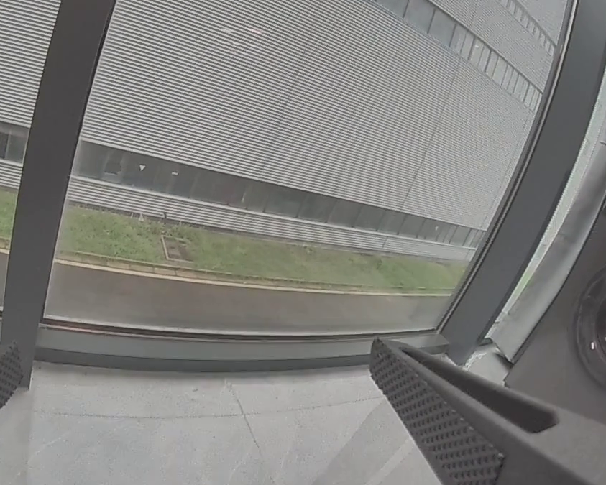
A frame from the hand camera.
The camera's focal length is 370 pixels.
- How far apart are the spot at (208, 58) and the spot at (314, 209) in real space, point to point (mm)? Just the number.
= 442
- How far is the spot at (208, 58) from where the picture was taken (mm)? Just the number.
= 603
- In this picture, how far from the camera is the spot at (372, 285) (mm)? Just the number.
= 1177
